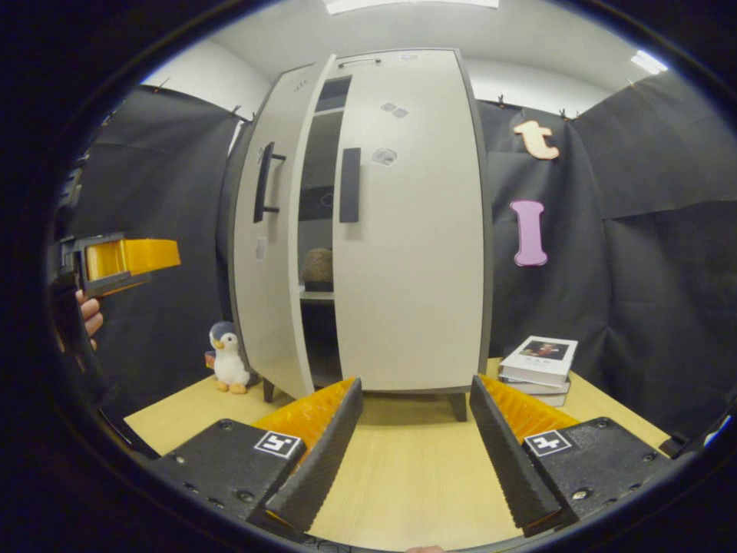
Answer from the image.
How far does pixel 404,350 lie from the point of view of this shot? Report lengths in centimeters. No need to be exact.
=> 39 centimeters
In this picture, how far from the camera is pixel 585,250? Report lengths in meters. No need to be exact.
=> 0.73 meters
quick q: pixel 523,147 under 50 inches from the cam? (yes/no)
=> yes
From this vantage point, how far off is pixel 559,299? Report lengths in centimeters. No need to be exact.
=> 79 centimeters
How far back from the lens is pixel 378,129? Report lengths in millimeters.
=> 382 millimeters
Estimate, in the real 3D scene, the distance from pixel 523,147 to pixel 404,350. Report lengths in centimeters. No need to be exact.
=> 107 centimeters
